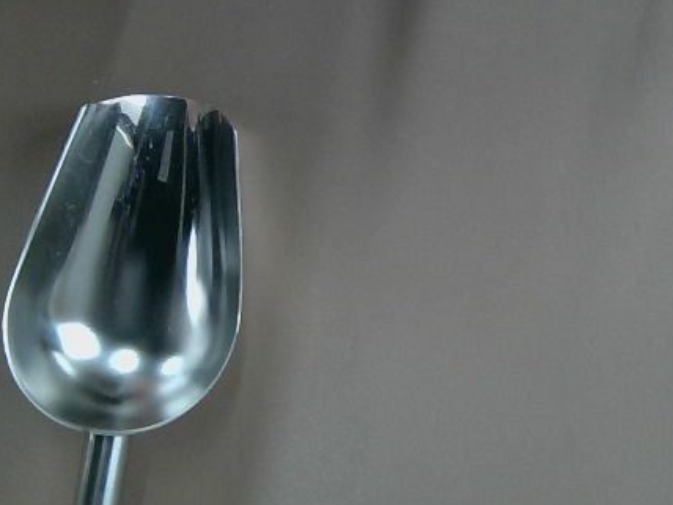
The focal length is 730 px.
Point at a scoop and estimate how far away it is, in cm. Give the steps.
Position in the image: (129, 307)
Endpoints: (6, 299), (217, 378)
Apparent span = √((217 - 6)² + (378 - 299)²) = 225 px
Actual span ≈ 9.4 cm
Depth = focal length × actual span / apparent span = 730 × 9.4 / 225 = 30.5 cm
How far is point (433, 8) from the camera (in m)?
0.34
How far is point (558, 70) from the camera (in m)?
0.34
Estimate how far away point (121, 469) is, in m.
0.30
